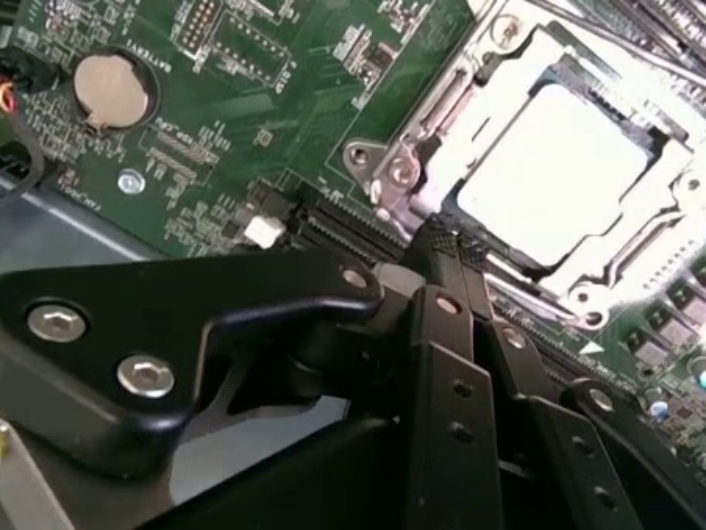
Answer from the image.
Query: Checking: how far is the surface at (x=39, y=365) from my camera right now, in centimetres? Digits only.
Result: 6.9
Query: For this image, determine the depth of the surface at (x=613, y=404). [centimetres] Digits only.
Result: 11.5
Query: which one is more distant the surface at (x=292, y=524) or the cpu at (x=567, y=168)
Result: cpu at (x=567, y=168)
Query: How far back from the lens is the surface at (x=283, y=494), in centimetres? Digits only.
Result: 6.9
